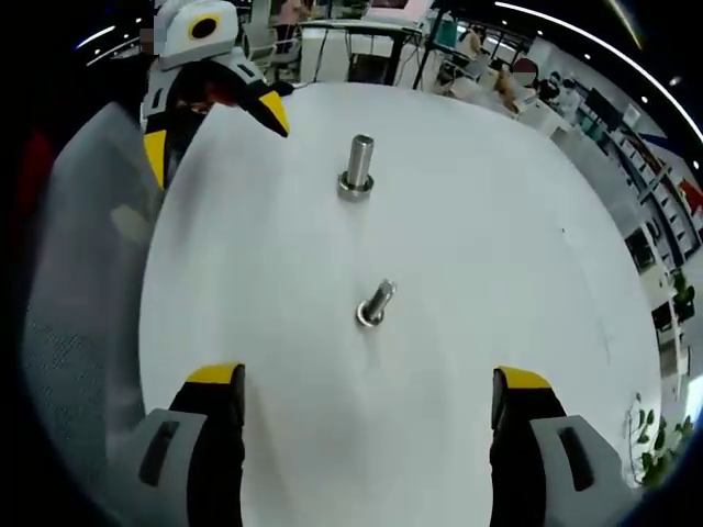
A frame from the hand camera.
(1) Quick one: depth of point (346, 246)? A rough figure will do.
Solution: It's 21 centimeters away.
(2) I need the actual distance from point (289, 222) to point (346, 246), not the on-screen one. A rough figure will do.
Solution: ~6 centimeters
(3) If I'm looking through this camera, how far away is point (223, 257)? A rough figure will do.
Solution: Point (223, 257) sits about 18 centimeters away.
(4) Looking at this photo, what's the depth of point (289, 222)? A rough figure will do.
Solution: Its depth is about 21 centimeters.
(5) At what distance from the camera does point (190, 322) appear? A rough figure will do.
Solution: That's 15 centimeters.
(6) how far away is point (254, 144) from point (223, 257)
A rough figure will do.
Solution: The distance is about 18 centimeters.
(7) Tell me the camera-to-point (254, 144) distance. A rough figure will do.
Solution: 27 centimeters, roughly.
